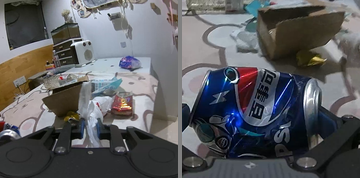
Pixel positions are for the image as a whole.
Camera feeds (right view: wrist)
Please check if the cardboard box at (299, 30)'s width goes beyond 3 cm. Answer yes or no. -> yes
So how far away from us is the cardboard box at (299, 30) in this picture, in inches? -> 11.7 in
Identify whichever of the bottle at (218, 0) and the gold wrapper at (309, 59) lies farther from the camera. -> the bottle
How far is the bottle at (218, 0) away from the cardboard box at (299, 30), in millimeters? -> 275 mm
